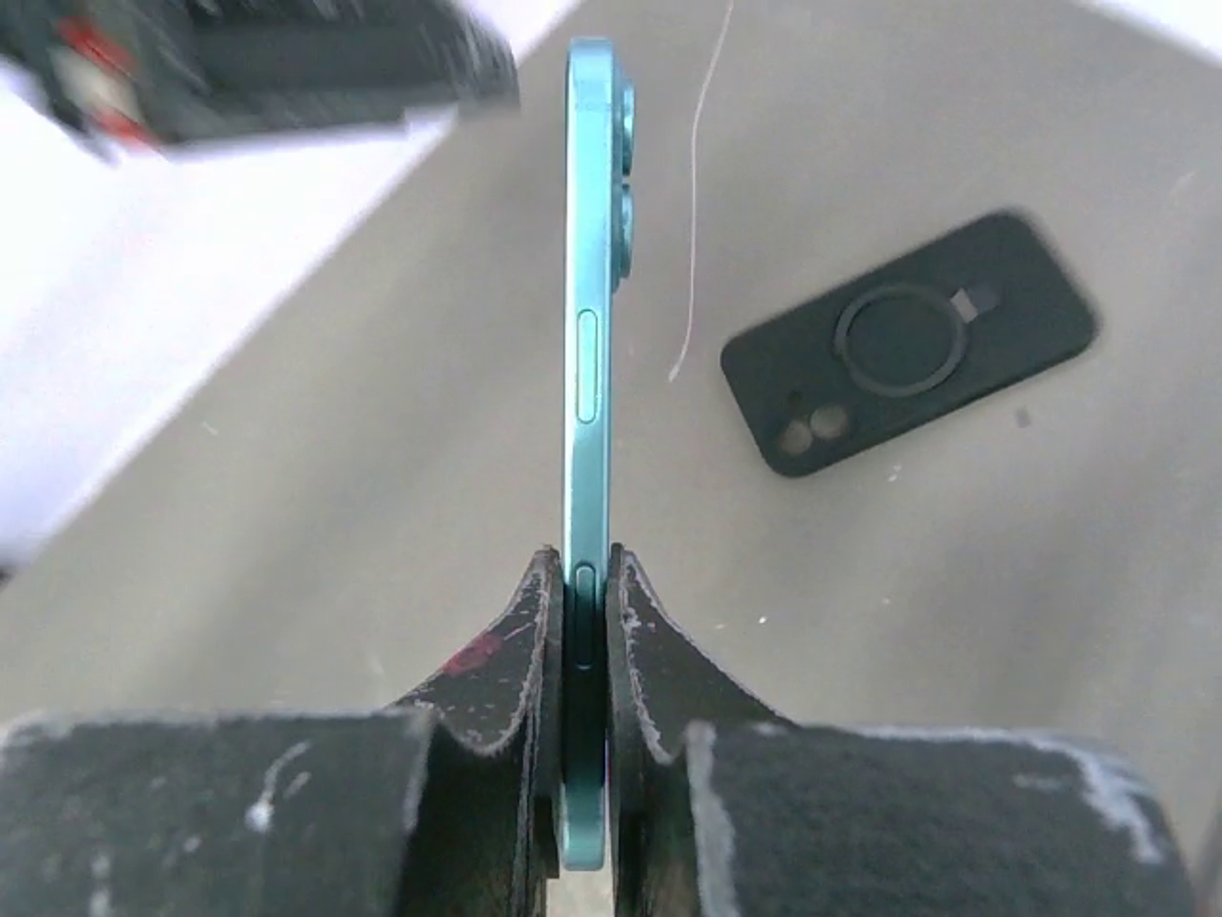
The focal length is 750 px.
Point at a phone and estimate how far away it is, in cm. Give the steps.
Location: (600, 94)
Opposite edges: (591, 870), (600, 39)
Size in pixels = sqrt((600 - 591)**2 + (870 - 39)**2) = 831 px
Actual size ~ 12.5 cm
Depth = focal length * actual size / size in pixels = 750 * 12.5 / 831 = 11.3 cm
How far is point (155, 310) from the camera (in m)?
0.480
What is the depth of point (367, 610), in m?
0.390
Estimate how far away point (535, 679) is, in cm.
8.6
